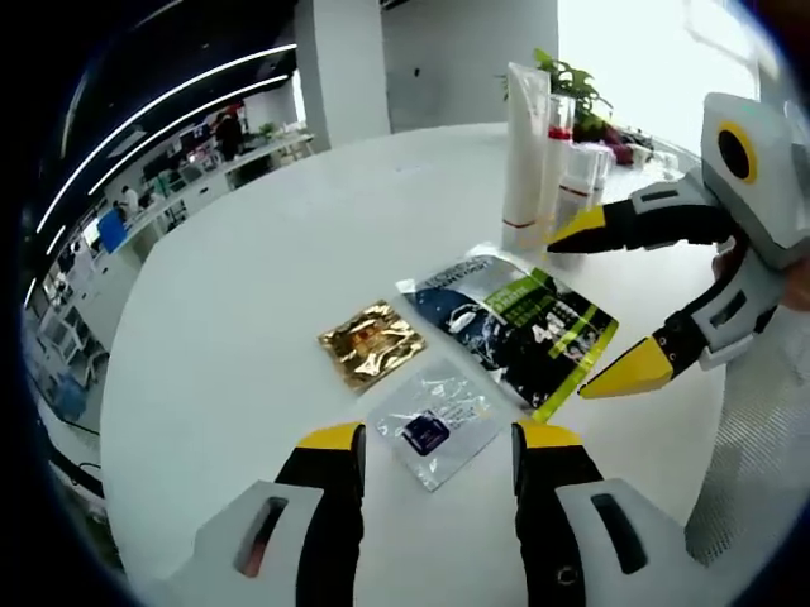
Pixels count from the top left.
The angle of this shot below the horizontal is 44°.
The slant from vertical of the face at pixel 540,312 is 88°.
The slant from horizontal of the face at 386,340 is 0°.
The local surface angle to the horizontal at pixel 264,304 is 0°.
